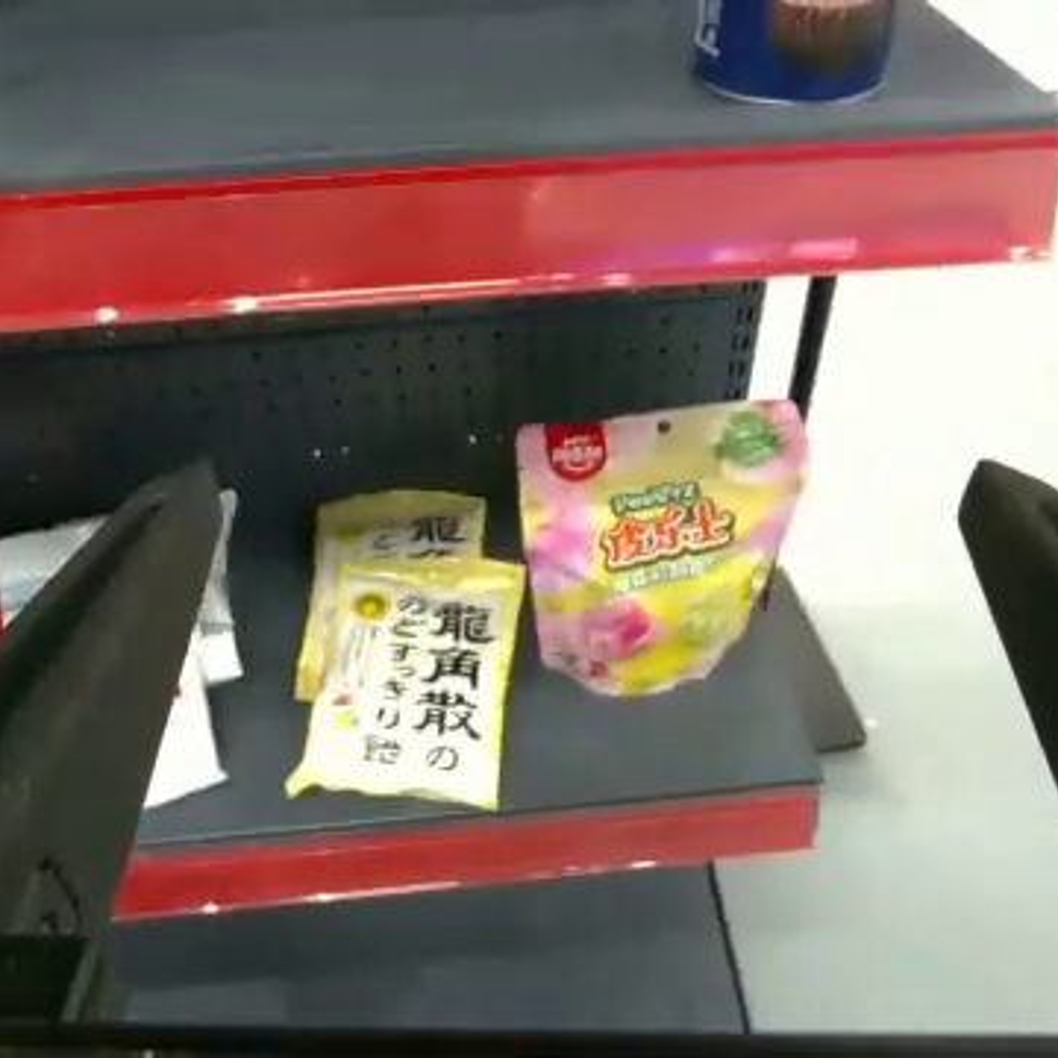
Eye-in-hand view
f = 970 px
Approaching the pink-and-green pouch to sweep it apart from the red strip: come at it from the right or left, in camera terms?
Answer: left
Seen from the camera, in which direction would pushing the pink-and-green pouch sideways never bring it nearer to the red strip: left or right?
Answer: right
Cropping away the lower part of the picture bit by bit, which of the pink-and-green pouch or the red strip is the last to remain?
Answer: the red strip
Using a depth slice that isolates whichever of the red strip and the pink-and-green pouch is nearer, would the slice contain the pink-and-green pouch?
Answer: no
